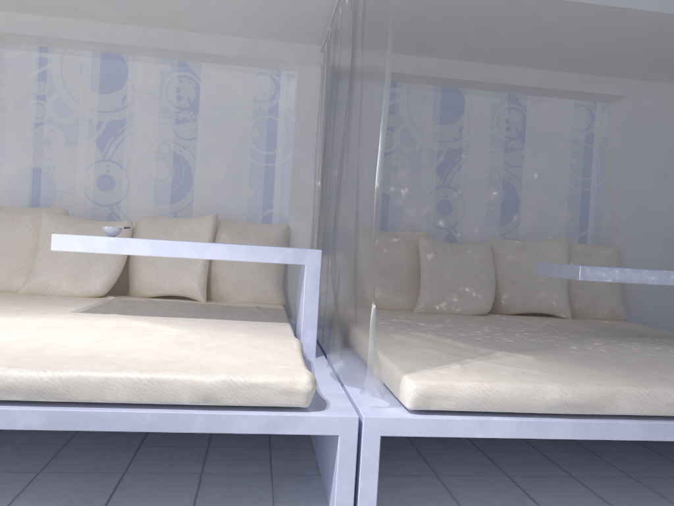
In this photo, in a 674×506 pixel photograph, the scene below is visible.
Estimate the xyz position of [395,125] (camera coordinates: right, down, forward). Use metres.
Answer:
(0.39, -0.85, 3.90)

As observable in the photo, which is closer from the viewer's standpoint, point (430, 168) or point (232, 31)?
point (232, 31)

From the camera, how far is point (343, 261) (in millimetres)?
2162

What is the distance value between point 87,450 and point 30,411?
0.61 metres

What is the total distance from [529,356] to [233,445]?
3.72ft

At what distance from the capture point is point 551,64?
3.71m

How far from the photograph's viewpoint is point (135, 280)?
133 inches

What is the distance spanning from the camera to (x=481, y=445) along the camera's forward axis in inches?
93.4

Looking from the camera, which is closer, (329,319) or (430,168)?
(329,319)

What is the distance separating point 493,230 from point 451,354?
2.11 m

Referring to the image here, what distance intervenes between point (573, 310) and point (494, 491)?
2.09 metres

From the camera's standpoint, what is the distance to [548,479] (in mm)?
2048

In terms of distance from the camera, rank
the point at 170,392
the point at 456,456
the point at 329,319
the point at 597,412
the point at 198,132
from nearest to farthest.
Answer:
the point at 170,392, the point at 597,412, the point at 456,456, the point at 329,319, the point at 198,132

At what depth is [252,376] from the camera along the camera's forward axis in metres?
1.62

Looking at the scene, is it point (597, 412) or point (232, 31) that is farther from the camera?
point (232, 31)

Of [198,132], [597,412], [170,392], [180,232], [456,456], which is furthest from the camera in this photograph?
[198,132]

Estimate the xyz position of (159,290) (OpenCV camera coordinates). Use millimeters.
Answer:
(-1012, 216, 3331)

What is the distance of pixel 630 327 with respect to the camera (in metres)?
3.38

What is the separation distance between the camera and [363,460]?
1.64 metres

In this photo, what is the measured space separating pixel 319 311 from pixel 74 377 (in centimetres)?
142

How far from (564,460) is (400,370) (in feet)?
3.02

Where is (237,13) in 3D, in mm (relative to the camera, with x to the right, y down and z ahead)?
(-543, -1304, 3181)

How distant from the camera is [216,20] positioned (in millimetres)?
3306
